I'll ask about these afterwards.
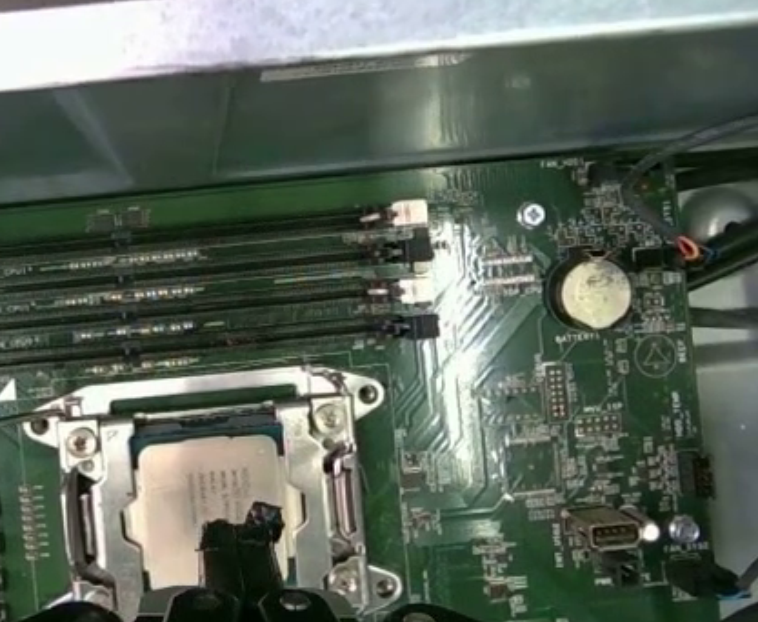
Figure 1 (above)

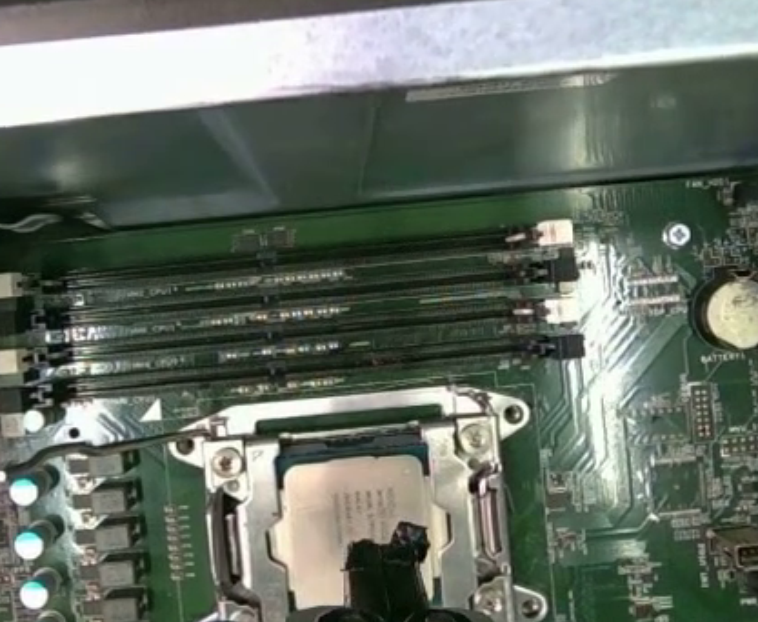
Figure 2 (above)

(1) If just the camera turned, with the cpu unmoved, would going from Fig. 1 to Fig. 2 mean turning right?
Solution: no
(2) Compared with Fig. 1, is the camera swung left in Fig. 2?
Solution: yes
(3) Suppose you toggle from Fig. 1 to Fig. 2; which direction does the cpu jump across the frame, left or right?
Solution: right
